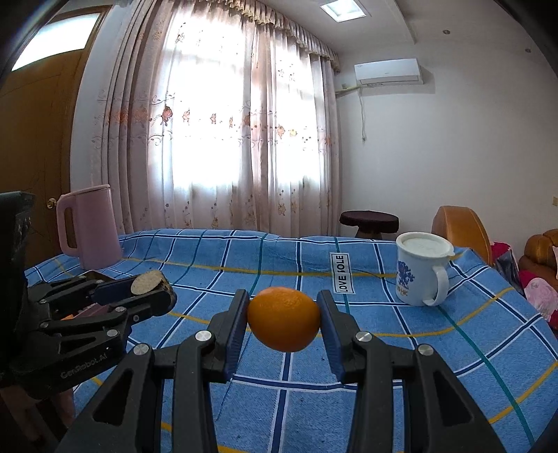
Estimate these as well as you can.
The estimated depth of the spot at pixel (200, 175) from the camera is 1249 millimetres.
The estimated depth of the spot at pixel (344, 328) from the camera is 83 millimetres.
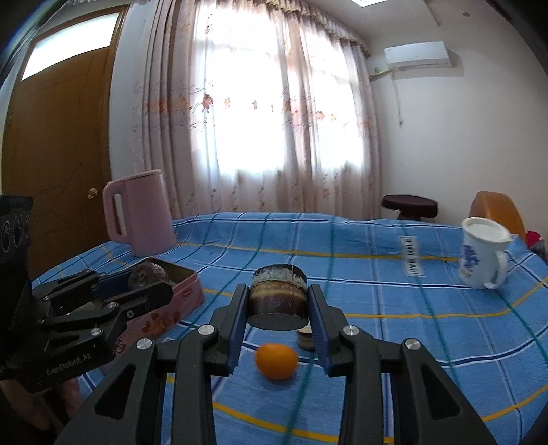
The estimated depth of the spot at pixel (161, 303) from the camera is 129 millimetres.
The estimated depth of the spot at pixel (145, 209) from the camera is 452 millimetres.
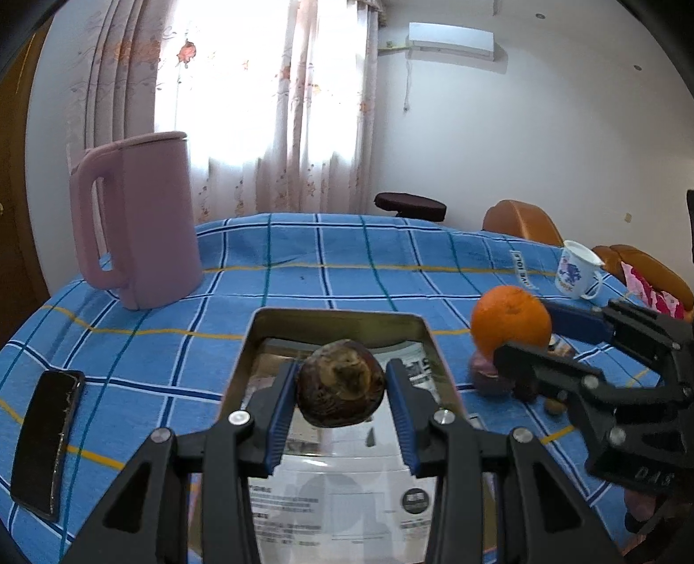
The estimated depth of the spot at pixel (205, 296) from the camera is 309 millimetres.
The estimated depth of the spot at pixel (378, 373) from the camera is 111 millimetres.
